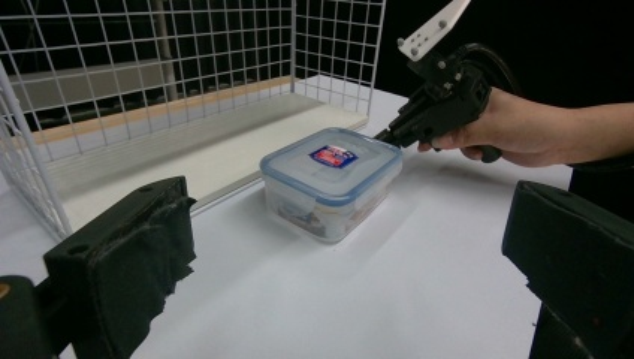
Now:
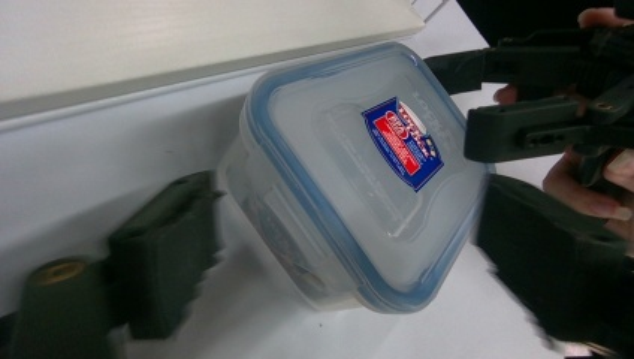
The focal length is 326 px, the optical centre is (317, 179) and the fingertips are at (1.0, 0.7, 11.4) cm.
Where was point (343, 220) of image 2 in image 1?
[306, 184]
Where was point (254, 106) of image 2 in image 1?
[261, 166]
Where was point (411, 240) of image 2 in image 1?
[343, 182]
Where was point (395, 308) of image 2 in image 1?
[338, 201]
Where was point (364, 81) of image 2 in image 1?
[308, 145]
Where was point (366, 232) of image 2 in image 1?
[319, 185]
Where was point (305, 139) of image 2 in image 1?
[284, 168]
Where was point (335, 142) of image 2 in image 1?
[297, 165]
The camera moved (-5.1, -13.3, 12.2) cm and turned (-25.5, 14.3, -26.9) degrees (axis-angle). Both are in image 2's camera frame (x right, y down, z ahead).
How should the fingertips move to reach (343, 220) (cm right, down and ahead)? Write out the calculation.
Match in image 1: (306, 184)
Lens distortion: small
Without the rotation = (306, 184) rotated by (25.5, -14.3, 26.9) degrees = (255, 4)
Shift in y = 4 - 220 = -216 px
Pixels from centre = 4 - 179 = -175 px
Depth = (focal length × move down - pixels from centre × move ahead) / shift = (326 × (-13.3) - (-175) × 12.2) / (-216) = (-4335.8 - (-2135)) / (-216) = -2200.8 / (-216) = 10.2 cm
Right of the camera = (x - centre x) × depth / focal length = (343 - 317) × 10.2 / 326 = 0.8 cm
Down from the camera = (y - centre y) × depth / focal length = (220 - 179) × 10.2 / 326 = 1.3 cm
Offset = (right, down, depth) - fingertips = (0.8, 1.3, 10.2) - (1.0, 0.7, 11.4) = (-0.2, 0.6, -1.2) cm
Between the fingers? yes
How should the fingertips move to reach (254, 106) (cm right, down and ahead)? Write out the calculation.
Match in image 1: (261, 166)
Lens distortion: small
Without the rotation = (261, 166) rotated by (25.5, -14.3, 26.9) degrees = (212, -49)
Shift in y = -49 - 106 = -155 px
Pixels from centre = -49 - 179 = -228 px
Depth = (focal length × move down - pixels from centre × move ahead) / shift = (326 × (-13.3) - (-228) × 12.2) / (-155) = (-4335.8 - (-2781.6)) / (-155) = -1554.2 / (-155) = 10.0 cm
Right of the camera = (x - centre x) × depth / focal length = (254 - 317) × 10.0 / 326 = -1.9 cm
Down from the camera = (y - centre y) × depth / focal length = (106 - 179) × 10.0 / 326 = -2.2 cm
Offset = (right, down, depth) - fingertips = (-1.9, -2.2, 10.0) - (1.0, 0.7, 11.4) = (-2.9, -2.9, -1.4) cm
Between the fingers? no
